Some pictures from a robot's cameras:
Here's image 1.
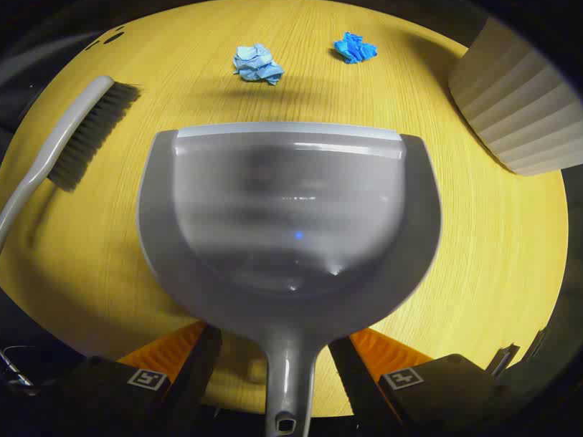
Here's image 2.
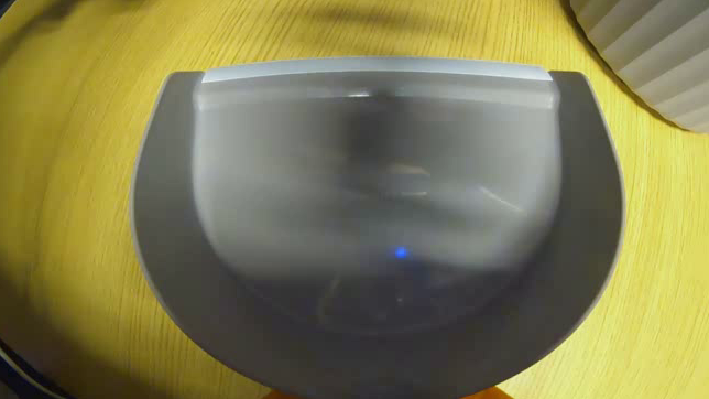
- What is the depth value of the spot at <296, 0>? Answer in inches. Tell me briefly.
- The spot at <296, 0> is at a depth of 7.7 inches.
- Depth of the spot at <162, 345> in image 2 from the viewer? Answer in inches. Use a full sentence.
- The spot at <162, 345> in image 2 has a depth from the camera of 6.7 inches.
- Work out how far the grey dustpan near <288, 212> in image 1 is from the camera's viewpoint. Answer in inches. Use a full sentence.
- The photo places the grey dustpan near <288, 212> in image 1 at a depth of 6.2 inches.
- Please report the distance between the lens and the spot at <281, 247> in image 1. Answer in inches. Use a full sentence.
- The distance between the lens and the spot at <281, 247> in image 1 is 6.1 inches.
